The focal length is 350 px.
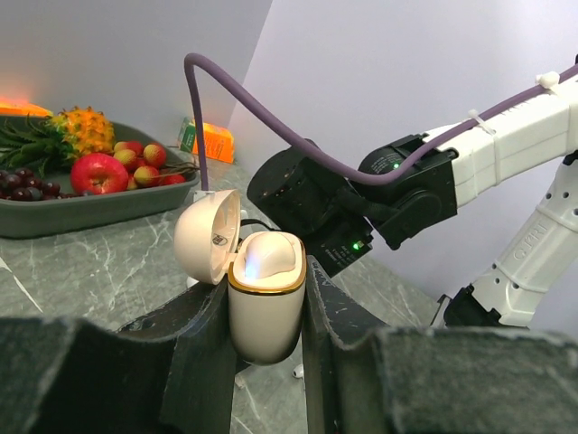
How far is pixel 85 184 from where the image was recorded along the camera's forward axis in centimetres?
50.5

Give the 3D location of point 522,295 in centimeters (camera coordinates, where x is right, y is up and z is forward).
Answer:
(27.3, -8.8, 40.7)

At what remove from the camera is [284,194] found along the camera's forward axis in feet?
0.879

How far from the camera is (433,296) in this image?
0.778 m

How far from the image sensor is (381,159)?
1.020 feet

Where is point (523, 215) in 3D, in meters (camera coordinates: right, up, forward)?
(0.445, 0.007, 0.661)

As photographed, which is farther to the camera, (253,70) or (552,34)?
(253,70)

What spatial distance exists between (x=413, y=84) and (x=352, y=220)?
0.547 metres

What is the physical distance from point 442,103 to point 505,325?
461mm

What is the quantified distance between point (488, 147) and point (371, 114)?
1.736ft

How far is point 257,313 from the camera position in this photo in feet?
0.314

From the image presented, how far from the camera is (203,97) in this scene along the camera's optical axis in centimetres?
89.7

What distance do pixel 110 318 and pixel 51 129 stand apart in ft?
1.113

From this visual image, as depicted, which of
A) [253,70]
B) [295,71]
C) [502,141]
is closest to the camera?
[502,141]

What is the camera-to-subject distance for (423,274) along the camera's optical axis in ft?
2.566

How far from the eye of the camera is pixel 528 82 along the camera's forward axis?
62.2 cm

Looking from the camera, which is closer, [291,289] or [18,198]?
[291,289]
